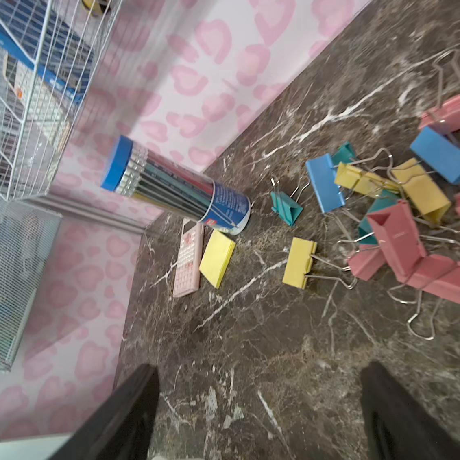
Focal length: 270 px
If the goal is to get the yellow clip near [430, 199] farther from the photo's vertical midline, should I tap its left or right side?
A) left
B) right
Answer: A) left
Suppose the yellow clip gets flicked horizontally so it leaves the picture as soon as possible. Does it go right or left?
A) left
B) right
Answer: B) right
